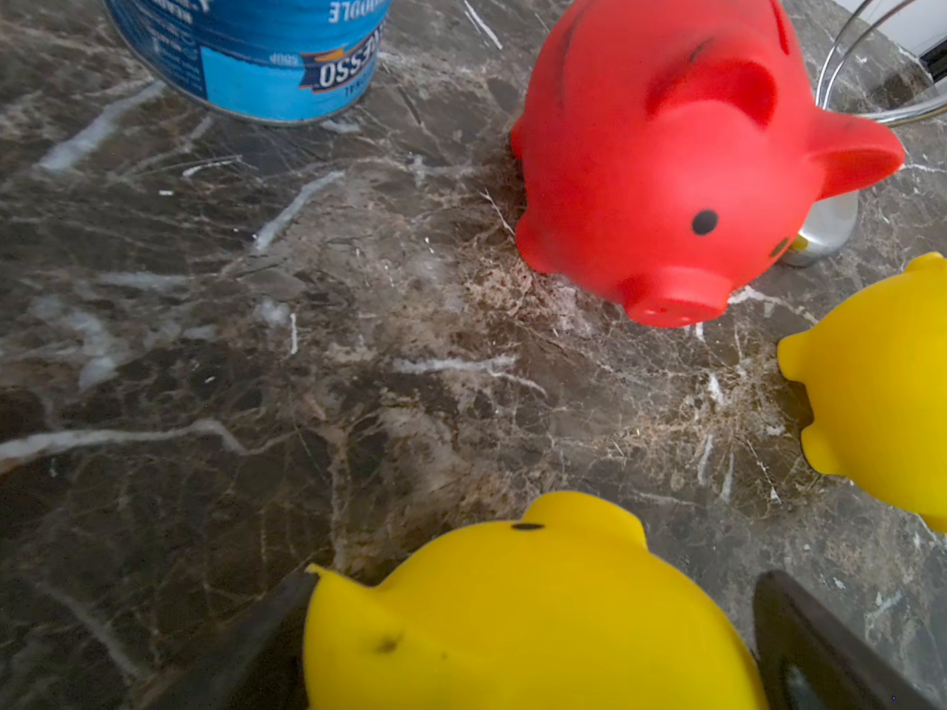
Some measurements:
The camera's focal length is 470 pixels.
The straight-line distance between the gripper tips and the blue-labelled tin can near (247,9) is 15 centimeters.
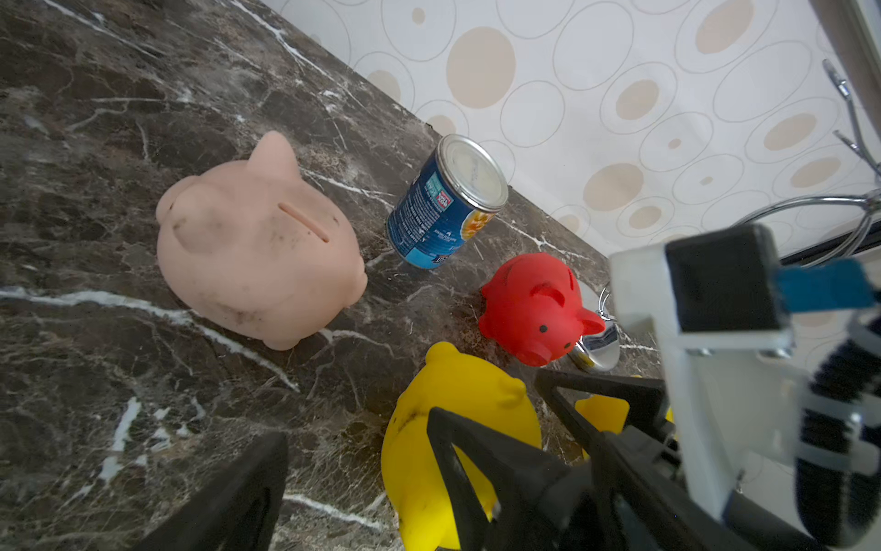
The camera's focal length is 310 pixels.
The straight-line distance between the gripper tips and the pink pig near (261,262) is 13 centimeters.
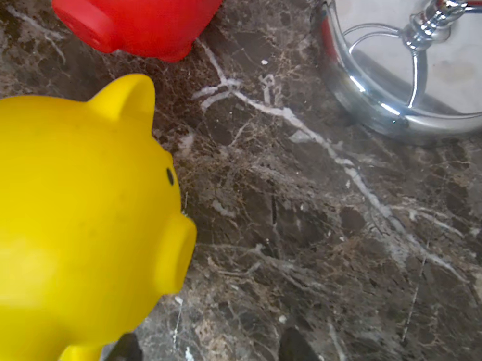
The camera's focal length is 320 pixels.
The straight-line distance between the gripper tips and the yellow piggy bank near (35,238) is 6 centimeters.
